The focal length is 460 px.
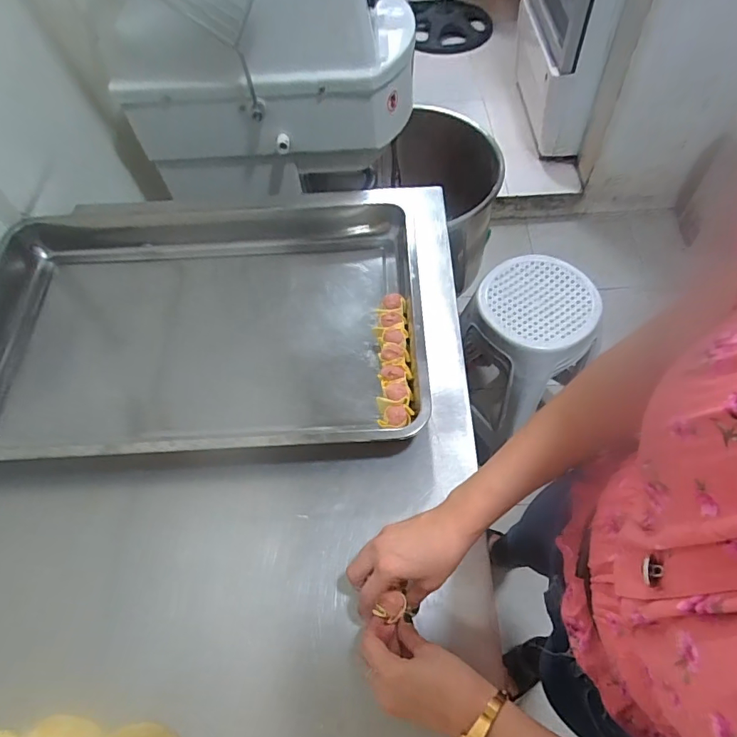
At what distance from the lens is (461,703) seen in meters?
0.316

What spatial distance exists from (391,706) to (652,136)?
1.891 metres

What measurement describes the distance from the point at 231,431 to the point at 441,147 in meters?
1.152

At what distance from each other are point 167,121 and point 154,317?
16.83 inches

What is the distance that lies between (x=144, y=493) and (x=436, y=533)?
351mm

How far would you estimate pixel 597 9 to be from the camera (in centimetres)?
142.8

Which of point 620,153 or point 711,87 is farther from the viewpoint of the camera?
point 620,153

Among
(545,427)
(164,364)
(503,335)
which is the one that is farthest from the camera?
(503,335)

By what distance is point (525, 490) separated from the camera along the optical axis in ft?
1.200

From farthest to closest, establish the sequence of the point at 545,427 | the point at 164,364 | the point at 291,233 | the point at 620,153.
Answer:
the point at 620,153 > the point at 291,233 > the point at 164,364 > the point at 545,427

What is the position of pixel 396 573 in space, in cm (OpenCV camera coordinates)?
(2.4, 18.1, 37.3)

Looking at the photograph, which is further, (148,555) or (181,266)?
(181,266)

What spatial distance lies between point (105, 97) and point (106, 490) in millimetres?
811

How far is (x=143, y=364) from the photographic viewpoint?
0.647m

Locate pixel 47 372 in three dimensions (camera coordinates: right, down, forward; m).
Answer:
(-0.438, 0.014, 0.661)

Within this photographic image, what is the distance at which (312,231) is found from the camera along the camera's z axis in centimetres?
73.8

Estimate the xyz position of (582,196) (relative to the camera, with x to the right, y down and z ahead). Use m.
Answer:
(0.825, -0.635, 1.811)

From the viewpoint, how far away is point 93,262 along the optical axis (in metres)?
0.756

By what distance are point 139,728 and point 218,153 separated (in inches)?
36.51

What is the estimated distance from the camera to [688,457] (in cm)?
19.2

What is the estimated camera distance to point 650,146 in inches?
64.34

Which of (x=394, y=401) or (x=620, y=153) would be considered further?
(x=620, y=153)

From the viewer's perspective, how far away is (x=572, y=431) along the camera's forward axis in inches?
14.02
